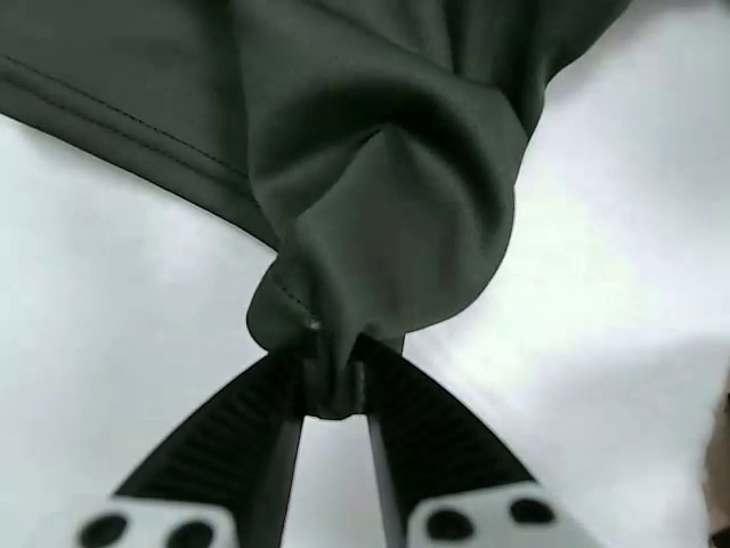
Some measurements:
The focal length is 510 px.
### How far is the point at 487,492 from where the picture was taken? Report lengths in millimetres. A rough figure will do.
80

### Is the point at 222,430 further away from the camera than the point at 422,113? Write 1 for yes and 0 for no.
0

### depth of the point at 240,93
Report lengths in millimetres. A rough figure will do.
164

